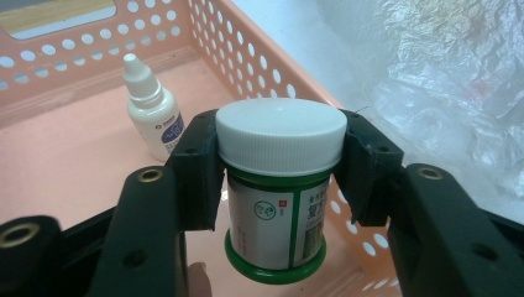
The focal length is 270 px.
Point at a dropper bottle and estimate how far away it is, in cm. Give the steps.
Position in the image: (151, 111)
Edges: (130, 116), (170, 92)
Apparent size = √((170 - 130)² + (116 - 92)²) = 47 px
True size ≈ 2.9 cm
Depth = focal length × true size / apparent size = 270 × 2.9 / 47 = 16.7 cm
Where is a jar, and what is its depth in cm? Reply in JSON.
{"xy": [278, 186], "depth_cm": 7.5}
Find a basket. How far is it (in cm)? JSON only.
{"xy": [74, 154], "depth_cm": 20.7}
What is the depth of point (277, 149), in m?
0.071
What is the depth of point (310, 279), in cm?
16.4
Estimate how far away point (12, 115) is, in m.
0.225
